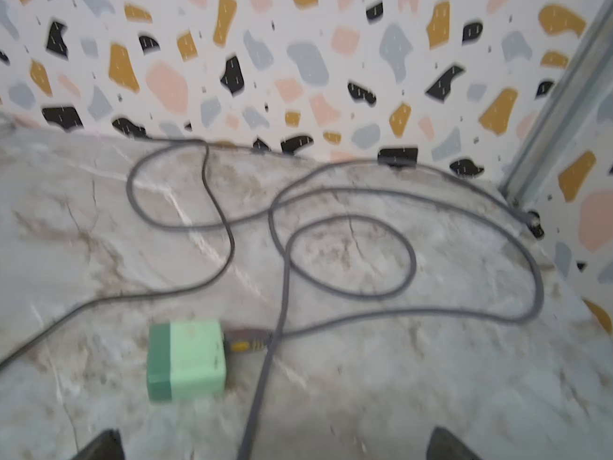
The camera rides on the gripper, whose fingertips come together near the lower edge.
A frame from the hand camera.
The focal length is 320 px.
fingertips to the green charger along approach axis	7.7 cm
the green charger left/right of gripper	left
